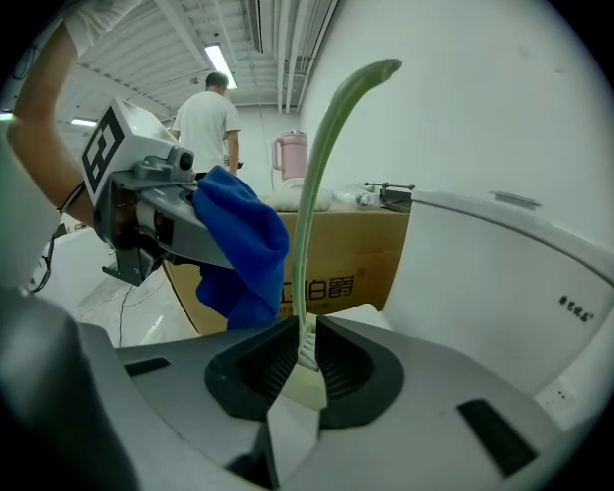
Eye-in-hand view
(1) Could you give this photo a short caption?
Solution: Two grippers at work in a white room
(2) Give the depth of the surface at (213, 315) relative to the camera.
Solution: 432 mm
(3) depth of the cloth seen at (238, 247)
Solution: 96 mm
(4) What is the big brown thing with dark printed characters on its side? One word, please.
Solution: Box
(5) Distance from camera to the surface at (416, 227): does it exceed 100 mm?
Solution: yes
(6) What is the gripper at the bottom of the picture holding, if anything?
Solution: A long, curved, pale green handle
